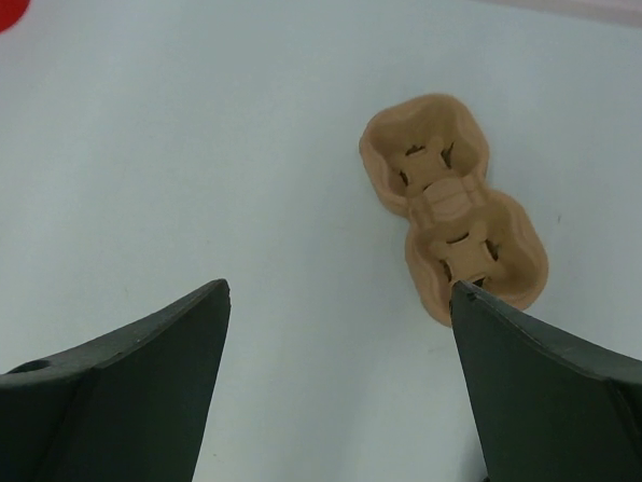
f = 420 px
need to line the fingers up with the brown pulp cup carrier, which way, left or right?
right

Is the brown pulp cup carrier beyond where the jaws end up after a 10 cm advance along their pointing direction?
yes

